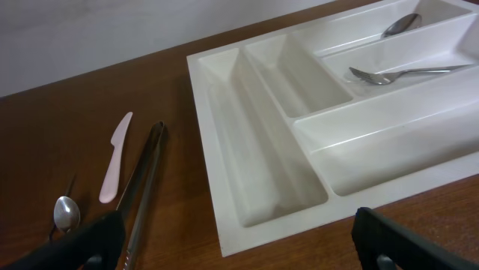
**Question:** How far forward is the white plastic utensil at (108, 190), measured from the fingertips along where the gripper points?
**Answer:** 16.5 cm

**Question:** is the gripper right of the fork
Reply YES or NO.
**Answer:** NO

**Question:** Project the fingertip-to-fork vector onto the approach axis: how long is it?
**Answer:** 27.4 cm

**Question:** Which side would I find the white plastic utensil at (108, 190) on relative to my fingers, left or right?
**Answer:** left

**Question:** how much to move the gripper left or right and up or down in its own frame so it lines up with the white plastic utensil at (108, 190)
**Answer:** left 16.1 cm, down 11.9 cm

